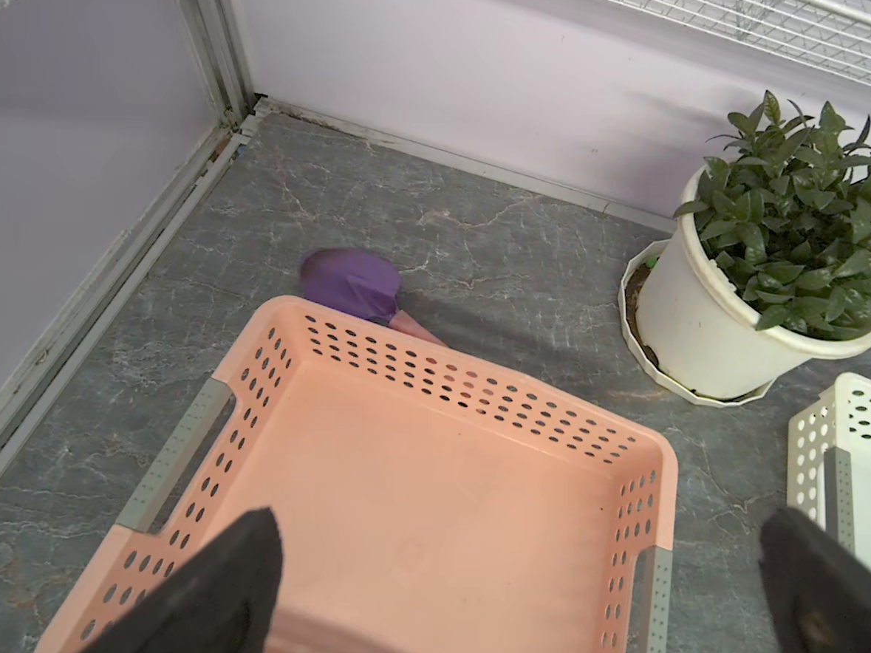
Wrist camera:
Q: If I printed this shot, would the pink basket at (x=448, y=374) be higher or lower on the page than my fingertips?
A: higher
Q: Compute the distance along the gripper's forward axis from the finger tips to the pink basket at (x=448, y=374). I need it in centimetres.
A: 22.6 centimetres
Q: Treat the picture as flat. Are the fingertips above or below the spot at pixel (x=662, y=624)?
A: above
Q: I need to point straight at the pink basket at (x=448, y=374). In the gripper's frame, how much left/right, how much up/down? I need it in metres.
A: 0.045 metres to the left and 0.148 metres down
